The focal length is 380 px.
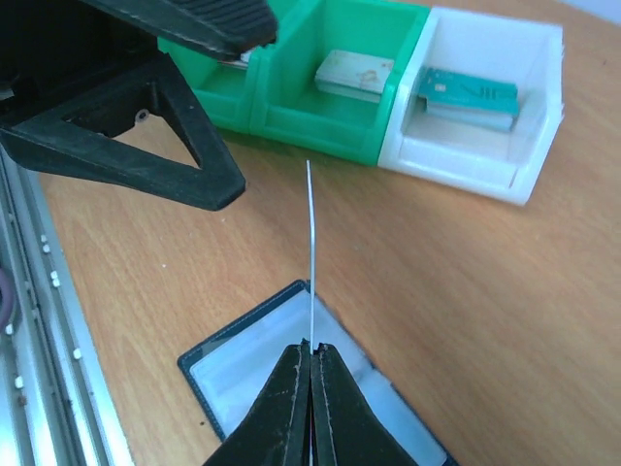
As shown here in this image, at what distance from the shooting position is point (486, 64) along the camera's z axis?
0.385 metres

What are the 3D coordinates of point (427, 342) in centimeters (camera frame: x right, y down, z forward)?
(8.2, 7.6, 26.0)

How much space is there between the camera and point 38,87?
0.422ft

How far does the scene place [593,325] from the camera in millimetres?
263

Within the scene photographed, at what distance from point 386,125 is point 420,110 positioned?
113 mm

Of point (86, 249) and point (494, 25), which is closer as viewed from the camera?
point (86, 249)

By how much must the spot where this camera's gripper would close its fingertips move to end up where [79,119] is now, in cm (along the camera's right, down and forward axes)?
(-8.0, -7.2, 3.5)

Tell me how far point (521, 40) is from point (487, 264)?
0.226 m

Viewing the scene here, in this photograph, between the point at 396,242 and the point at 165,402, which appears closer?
the point at 165,402

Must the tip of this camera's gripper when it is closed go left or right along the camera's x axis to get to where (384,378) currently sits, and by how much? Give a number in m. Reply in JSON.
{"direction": "right", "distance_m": 0.048}

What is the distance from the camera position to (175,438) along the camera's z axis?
0.230 m

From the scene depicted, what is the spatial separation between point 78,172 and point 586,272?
0.335 m

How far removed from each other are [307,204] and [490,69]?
24.1cm

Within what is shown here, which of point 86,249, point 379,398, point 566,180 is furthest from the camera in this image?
point 566,180

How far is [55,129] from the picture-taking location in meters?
0.122

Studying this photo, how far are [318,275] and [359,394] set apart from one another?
0.225 m

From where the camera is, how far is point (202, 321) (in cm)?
27.3

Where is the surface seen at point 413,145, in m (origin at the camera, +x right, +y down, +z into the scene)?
(0.086, -0.069, 0.308)

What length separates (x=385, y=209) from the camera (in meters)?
0.328

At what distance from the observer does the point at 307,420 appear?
0.216ft

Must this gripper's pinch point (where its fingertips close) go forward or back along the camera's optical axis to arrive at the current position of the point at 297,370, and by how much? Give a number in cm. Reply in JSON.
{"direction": "back", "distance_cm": 1.7}

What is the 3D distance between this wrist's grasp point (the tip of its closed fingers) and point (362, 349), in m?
0.173

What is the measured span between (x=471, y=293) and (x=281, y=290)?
0.139 metres

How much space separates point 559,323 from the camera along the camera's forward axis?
26.5 cm

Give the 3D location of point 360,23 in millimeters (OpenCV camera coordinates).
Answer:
(56, -218, 401)

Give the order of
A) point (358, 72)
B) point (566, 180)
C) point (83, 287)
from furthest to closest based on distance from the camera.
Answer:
point (358, 72) → point (566, 180) → point (83, 287)

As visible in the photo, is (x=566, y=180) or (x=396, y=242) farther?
(x=566, y=180)
